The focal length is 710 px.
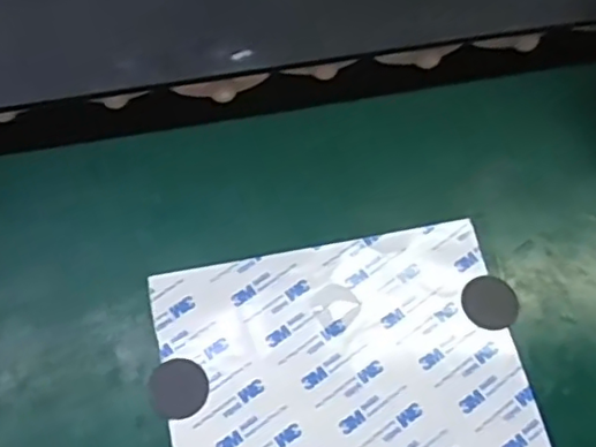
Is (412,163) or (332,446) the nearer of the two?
(332,446)

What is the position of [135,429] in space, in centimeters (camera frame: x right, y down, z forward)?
(-7.7, 9.7, 33.1)

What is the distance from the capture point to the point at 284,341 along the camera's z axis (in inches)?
13.90

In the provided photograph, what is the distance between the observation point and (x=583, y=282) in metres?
0.377

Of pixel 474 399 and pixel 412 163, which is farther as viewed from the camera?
pixel 412 163

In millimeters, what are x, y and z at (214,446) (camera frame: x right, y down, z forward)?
(-39, 105, 330)

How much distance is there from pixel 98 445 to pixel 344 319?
133 millimetres

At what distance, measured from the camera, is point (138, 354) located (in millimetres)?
347

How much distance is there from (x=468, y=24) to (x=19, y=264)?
0.286 m

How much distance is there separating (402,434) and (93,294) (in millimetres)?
168

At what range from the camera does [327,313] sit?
360 millimetres

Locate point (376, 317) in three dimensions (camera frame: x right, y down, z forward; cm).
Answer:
(4.0, 4.8, 36.2)

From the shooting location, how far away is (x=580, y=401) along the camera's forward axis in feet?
1.140

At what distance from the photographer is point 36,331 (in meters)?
0.352

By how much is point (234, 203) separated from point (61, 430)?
14.7 centimetres

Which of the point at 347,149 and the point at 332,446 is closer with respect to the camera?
the point at 332,446

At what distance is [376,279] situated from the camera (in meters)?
0.371

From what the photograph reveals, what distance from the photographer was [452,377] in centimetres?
35.0

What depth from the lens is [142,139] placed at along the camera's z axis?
15.90 inches

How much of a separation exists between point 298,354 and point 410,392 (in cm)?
5.8

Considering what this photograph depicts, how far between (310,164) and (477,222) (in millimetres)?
97
